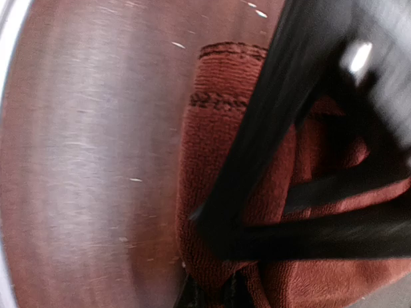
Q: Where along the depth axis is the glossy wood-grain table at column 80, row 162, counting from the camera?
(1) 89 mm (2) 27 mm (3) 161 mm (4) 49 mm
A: 1
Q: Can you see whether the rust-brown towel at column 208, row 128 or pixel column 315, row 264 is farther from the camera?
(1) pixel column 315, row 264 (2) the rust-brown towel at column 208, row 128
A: 1
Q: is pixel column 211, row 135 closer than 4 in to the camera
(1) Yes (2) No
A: 1
